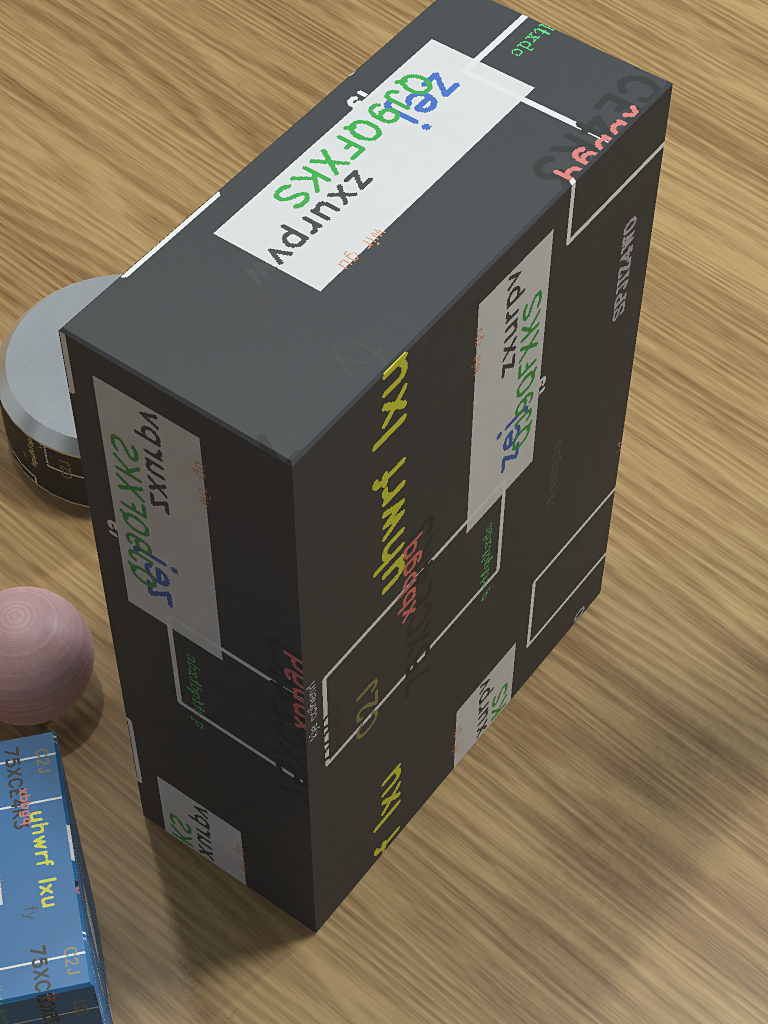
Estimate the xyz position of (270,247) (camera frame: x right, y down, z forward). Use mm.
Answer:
(-26, -61, 480)

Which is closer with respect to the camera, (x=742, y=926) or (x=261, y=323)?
(x=261, y=323)

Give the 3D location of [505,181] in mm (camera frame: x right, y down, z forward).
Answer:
(29, -78, 494)

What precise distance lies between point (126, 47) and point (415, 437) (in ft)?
1.386

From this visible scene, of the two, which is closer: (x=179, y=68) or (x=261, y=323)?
(x=261, y=323)

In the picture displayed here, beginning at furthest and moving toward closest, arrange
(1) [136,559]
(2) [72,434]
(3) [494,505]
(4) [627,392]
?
(2) [72,434] > (4) [627,392] > (3) [494,505] > (1) [136,559]

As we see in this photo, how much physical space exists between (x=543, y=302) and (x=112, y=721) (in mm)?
221

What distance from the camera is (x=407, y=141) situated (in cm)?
50.2

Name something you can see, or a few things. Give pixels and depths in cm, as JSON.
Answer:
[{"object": "box", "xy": [367, 438], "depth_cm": 46.6}]

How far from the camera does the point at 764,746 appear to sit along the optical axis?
65.0cm

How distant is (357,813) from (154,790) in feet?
0.216

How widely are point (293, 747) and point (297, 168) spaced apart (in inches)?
5.78

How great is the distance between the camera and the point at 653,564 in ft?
2.275

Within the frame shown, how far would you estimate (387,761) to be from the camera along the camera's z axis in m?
0.587

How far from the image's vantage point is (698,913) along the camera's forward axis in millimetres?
614

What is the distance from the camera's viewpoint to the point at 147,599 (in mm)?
529

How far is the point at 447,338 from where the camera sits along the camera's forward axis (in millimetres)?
476

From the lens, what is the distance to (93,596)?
685mm
